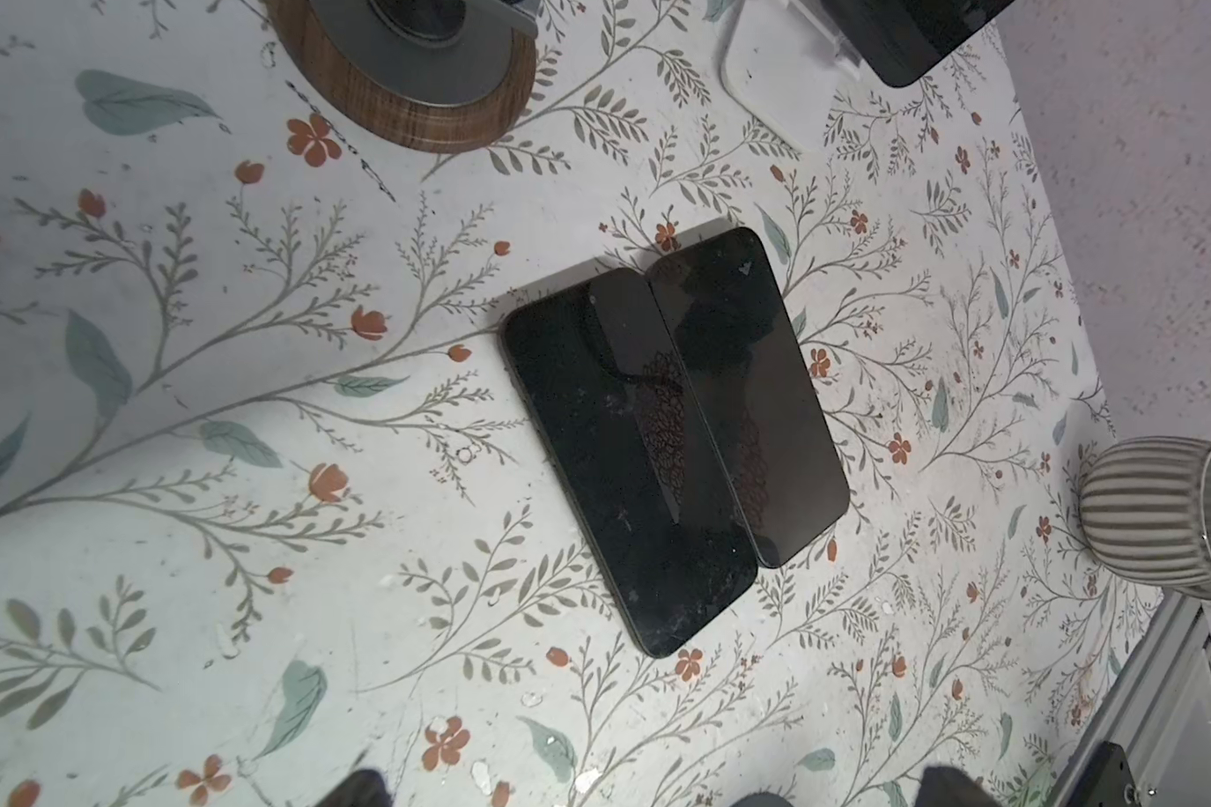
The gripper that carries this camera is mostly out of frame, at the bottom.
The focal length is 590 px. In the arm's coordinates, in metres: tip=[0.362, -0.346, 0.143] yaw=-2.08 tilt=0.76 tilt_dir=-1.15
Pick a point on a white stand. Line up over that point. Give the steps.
White stand: pixel (792, 60)
Where the gripper would land: (463, 657)
Error right in the image ≈ 0.159 m
Error up in the image ≈ 0.278 m
Image right, in the arm's axes = (cos(yaw), sin(yaw)) = (cos(-2.08), sin(-2.08)) = (-0.487, -0.873)
Image up, in the arm's axes = (-sin(yaw), cos(yaw)) = (0.873, -0.487)
Move = error right × image right + error up × image up = 0.159 × (-0.487, -0.873) + 0.278 × (0.873, -0.487) = (0.165, -0.274) m
Target = tip + move = (0.362, -0.346) + (0.165, -0.274) = (0.527, -0.620) m
Distance to move = √(0.165² + (-0.274)²) = 0.320 m
Lined up already (within 0.02 m)? 0.320 ≥ 0.02, so no
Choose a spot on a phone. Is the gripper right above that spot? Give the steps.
Phone: pixel (586, 343)
Where the gripper would land: (463, 657)
Error right in the image ≈ 0.041 m
Error up in the image ≈ 0.113 m
Image right, in the arm's axes = (cos(yaw), sin(yaw)) = (cos(-2.08), sin(-2.08)) = (-0.487, -0.873)
Image up, in the arm's axes = (-sin(yaw), cos(yaw)) = (0.873, -0.487)
Move = error right × image right + error up × image up = 0.041 × (-0.487, -0.873) + 0.113 × (0.873, -0.487) = (0.079, -0.091) m
Target = tip + move = (0.362, -0.346) + (0.079, -0.091) = (0.441, -0.437) m
Distance to move = √(0.079² + (-0.091)²) = 0.121 m
Lined up (within 0.02 m)? 0.121 ≥ 0.02, so no
